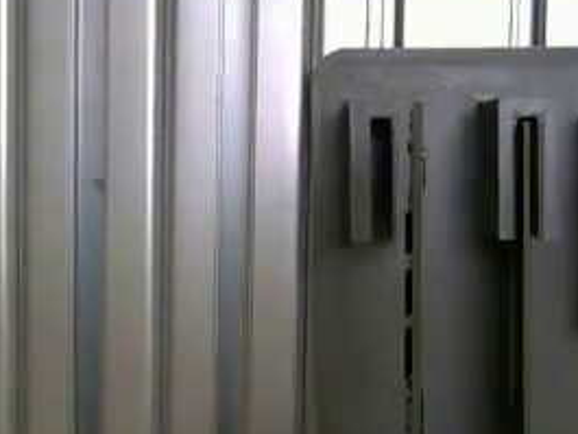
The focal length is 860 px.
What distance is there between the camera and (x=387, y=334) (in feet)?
0.76

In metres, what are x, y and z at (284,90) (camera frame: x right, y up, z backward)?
(-0.001, 0.035, -0.236)

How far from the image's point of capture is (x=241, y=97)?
0.24m

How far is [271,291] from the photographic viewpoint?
238mm

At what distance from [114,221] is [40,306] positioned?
31 millimetres

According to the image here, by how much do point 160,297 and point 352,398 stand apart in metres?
0.06

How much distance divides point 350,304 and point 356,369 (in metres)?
0.02

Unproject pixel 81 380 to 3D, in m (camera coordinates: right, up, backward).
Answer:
(-0.057, -0.046, -0.242)

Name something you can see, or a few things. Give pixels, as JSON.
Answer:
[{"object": "ram", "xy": [413, 282]}]

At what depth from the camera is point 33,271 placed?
0.24 metres

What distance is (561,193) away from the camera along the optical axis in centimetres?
22.5

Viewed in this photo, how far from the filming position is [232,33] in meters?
0.24

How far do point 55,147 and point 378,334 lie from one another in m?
0.10

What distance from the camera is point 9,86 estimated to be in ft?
0.78

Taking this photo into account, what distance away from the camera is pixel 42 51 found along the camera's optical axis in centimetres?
23.7
